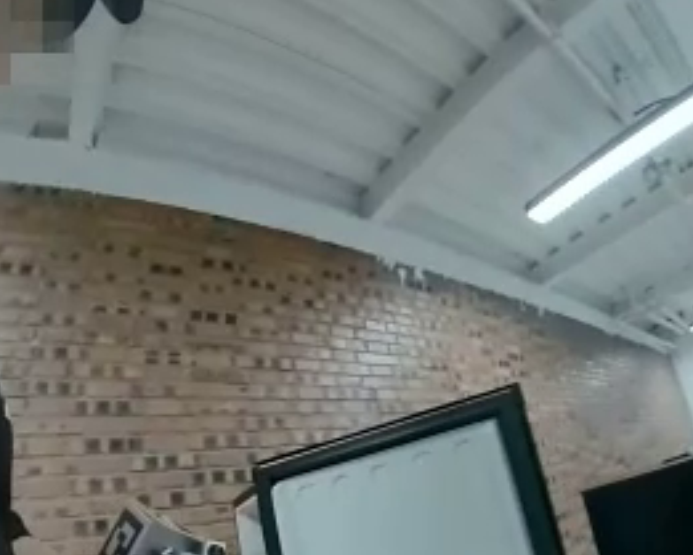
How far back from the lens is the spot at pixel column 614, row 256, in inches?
125.9in
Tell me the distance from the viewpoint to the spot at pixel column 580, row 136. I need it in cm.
222.1cm
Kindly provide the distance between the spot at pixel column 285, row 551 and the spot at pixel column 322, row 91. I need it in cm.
198.6cm
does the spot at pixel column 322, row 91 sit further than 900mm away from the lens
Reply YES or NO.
YES
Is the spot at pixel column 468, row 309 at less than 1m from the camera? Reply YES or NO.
NO
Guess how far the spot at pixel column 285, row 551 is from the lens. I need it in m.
0.498m
